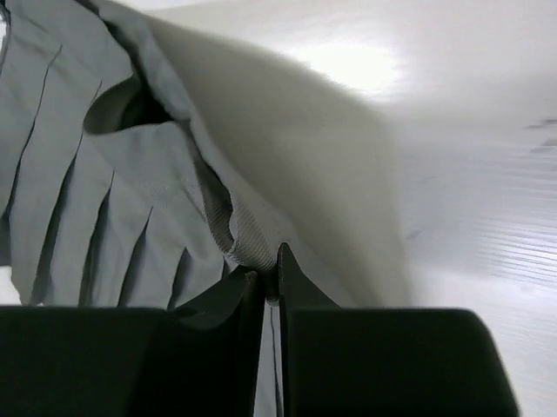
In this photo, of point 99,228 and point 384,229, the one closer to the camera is point 384,229.
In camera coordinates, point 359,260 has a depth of 0.230 m.
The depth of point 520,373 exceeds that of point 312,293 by 0.121 m.
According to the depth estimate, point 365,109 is 0.192 m from the camera.
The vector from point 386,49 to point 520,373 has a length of 0.211 m.
